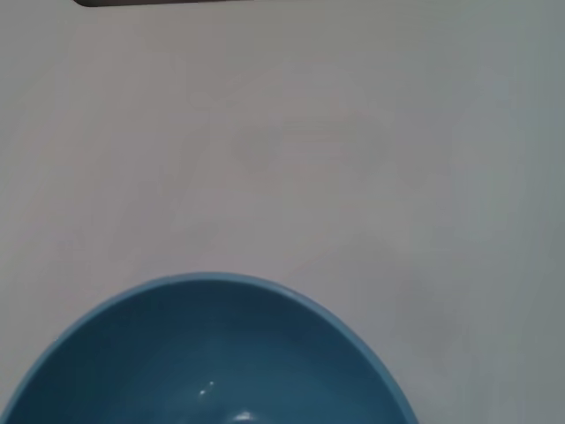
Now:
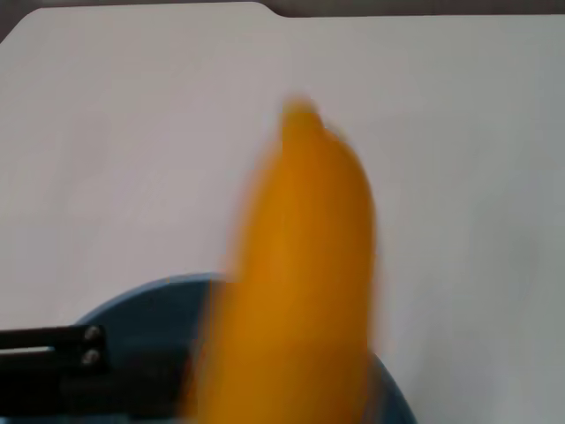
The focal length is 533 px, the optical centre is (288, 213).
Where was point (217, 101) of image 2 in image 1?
[14, 88]
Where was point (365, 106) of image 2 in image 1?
[151, 85]
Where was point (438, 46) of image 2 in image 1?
[215, 29]
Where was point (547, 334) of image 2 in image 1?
[287, 261]
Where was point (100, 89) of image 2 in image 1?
out of view
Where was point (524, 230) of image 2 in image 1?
[275, 179]
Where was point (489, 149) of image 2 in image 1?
[252, 116]
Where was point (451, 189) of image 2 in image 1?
[221, 152]
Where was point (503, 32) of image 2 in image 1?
[268, 15]
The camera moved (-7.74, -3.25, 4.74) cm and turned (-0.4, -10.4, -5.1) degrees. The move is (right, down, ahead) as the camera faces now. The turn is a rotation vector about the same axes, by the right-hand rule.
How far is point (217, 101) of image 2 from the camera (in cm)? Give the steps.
Match in image 1: (14, 88)
Lens distortion: small
Corrected for the turn = (14, 88) rotated by (0.4, 10.4, 5.1) degrees = (138, 75)
Shift in x = 138 − 217 = -79 px
Pixels from centre = 138 − 288 = -150 px
Depth = (focal length × move right − pixels from centre × move ahead) / shift = (533 × (-7.74) − (-150) × 4.74) / (-79) = (-4125.42 − (-711)) / (-79) = -3414.42 / (-79) = 43.2 cm
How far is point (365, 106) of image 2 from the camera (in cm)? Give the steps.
Match in image 1: (151, 85)
Lens distortion: small
Corrected for the turn = (151, 85) rotated by (0.4, 10.4, 5.1) degrees = (262, 77)
Shift in x = 262 − 365 = -103 px
Pixels from centre = 262 − 288 = -26 px
Depth = (focal length × move right − pixels from centre × move ahead) / shift = (533 × (-7.74) − (-26) × 4.74) / (-103) = (-4125.42 − (-123.24)) / (-103) = -4002.18 / (-103) = 38.9 cm
